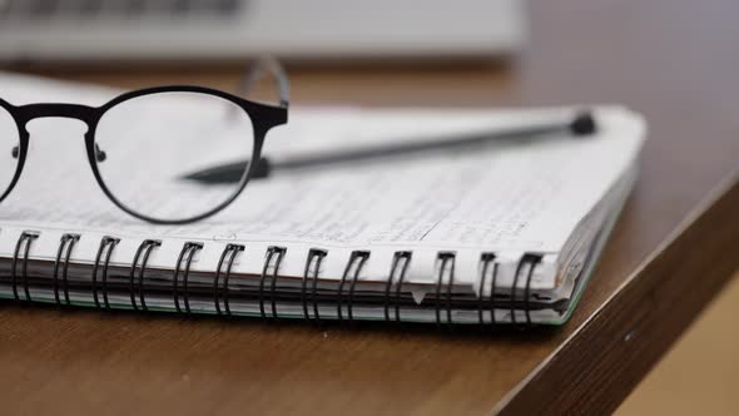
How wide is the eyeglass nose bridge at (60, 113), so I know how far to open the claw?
0.020 meters
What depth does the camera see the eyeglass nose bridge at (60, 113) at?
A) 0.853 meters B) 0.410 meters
B
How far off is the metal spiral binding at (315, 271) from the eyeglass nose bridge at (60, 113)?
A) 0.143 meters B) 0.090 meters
B
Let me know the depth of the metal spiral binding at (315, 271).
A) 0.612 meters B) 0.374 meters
B
